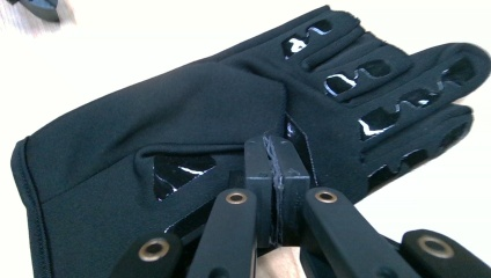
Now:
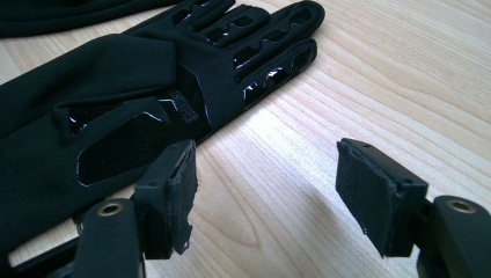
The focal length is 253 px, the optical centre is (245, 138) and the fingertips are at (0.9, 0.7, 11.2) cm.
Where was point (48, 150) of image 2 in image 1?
[129, 209]
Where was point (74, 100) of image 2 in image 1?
[160, 147]
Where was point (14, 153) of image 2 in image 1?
[92, 205]
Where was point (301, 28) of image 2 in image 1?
[460, 91]
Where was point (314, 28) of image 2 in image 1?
[473, 89]
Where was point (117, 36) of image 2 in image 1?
[215, 67]
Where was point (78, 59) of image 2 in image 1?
[167, 95]
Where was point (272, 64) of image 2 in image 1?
[412, 141]
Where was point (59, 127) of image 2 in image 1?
[141, 182]
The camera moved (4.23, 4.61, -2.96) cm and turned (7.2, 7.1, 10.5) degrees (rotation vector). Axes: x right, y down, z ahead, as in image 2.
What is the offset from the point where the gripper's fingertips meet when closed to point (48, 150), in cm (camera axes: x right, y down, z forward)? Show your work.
Same point in image 1: (129, 209)
Lens distortion: small
Without the rotation = (129, 209) rotated by (-7.2, -7.1, -10.5) degrees = (102, 277)
Disparity in y = 277 - 150 = 127 px
Pixels from centre = 277 - 138 = 139 px
Depth = (focal length * move down - pixels from centre * move ahead) / disparity = (253 * 4.61 - 139 * (-2.96)) / 127 = (1166.33 - (-411.44)) / 127 = 1577.77 / 127 = 12.4 cm
Right of the camera = (x - centre x) * depth / focal length = (48 - 245) * 12.4 / 253 = -9.7 cm
Down from the camera = (y - centre y) * depth / focal length = (150 - 138) * 12.4 / 253 = 0.6 cm
Offset = (right, down, depth) - fingertips = (-9.7, 0.6, 12.4) - (0.9, 0.7, 11.2) = (-10.6, -0.1, 1.2) cm
Between the fingers? no
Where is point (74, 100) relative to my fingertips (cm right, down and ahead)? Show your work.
Same point in image 1: (160, 147)
Lens distortion: small
Without the rotation = (160, 147) rotated by (-7.2, -7.1, -10.5) degrees = (128, 200)
Disparity in y = 200 - 100 = 100 px
Pixels from centre = 200 - 138 = 62 px
Depth = (focal length * move down - pixels from centre * move ahead) / disparity = (253 * 4.61 - 62 * (-2.96)) / 100 = (1166.33 - (-183.52)) / 100 = 1349.85 / 100 = 13.5 cm
Right of the camera = (x - centre x) * depth / focal length = (74 - 245) * 13.5 / 253 = -9.1 cm
Down from the camera = (y - centre y) * depth / focal length = (100 - 138) * 13.5 / 253 = -2.0 cm
Offset = (right, down, depth) - fingertips = (-9.1, -2.0, 13.5) - (0.9, 0.7, 11.2) = (-10.0, -2.7, 2.3) cm
Between the fingers? no
